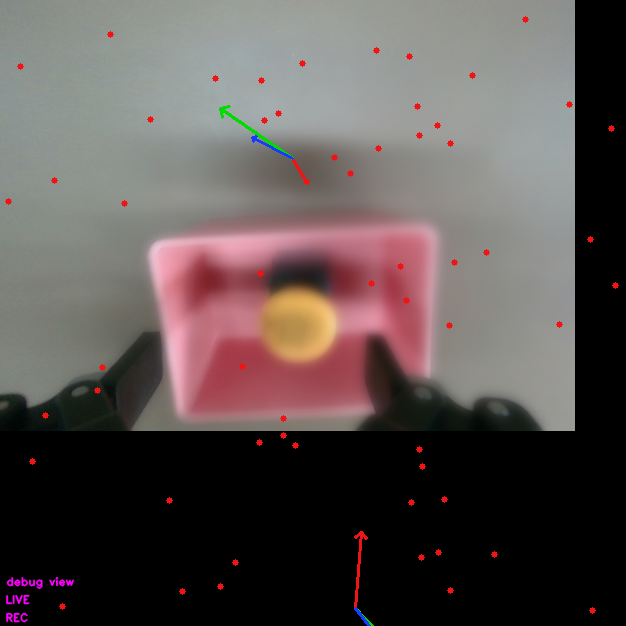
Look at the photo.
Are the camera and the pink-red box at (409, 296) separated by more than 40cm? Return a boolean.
false
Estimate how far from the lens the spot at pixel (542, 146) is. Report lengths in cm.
23.2cm
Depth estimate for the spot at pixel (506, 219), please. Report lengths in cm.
24.4cm
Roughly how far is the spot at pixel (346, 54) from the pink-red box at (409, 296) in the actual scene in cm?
15.5cm
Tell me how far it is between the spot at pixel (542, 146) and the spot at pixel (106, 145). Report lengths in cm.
29.3cm
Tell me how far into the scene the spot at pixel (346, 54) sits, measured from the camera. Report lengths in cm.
21.9cm
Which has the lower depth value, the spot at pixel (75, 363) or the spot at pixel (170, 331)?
the spot at pixel (170, 331)
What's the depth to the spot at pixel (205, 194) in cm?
23.9cm
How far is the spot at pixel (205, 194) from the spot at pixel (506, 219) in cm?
21.2cm
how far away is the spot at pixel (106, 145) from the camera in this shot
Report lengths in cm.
23.1cm
